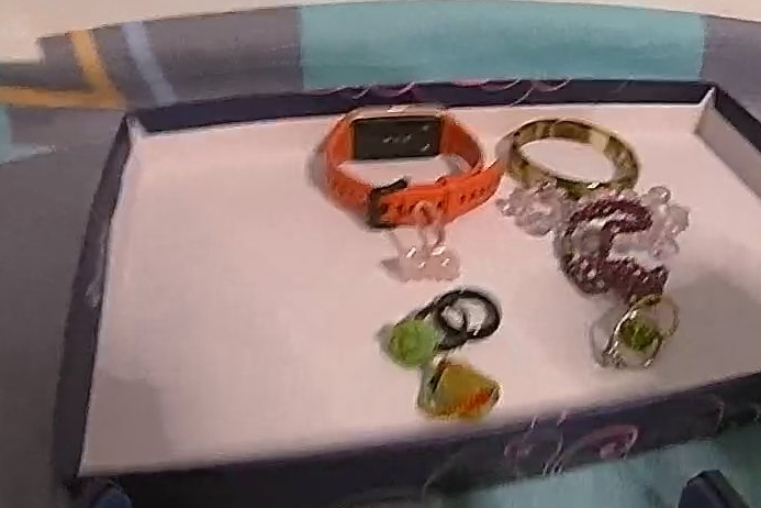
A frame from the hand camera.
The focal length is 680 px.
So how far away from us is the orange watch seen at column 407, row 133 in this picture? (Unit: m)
Maybe 0.292 metres.
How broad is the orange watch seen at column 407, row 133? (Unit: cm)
About 6.9 centimetres.
